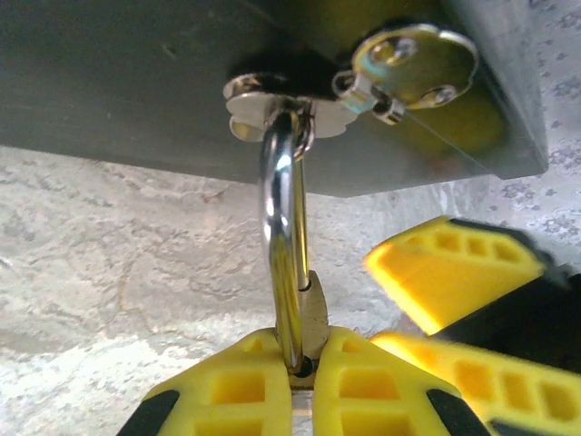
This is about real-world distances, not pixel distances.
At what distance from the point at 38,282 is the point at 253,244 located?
0.093 metres

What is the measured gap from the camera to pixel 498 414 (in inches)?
3.14

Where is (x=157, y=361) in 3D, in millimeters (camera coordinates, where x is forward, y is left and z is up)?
(140, 52, -56)

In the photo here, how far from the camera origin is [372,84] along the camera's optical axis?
62 millimetres

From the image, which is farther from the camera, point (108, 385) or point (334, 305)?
point (334, 305)

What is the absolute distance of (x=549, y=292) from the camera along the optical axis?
12.0cm

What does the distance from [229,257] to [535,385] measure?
4.78 inches

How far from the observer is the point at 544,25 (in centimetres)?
59.4

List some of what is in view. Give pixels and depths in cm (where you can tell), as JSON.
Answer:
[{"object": "padlock", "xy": [316, 309]}, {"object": "round metal plate", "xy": [414, 60]}, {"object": "silver shackle", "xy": [282, 228], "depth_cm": 6.4}, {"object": "hasp", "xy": [271, 100], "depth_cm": 6.3}]

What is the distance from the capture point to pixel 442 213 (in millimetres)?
422

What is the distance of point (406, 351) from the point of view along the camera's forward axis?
0.088 meters

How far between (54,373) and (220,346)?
6.9cm

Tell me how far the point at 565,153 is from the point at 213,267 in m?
0.634

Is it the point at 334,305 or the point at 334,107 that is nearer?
the point at 334,107

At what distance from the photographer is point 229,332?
0.553 feet

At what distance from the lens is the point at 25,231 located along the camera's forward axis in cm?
10.3

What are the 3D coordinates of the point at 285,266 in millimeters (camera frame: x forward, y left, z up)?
(66, 1, -9)
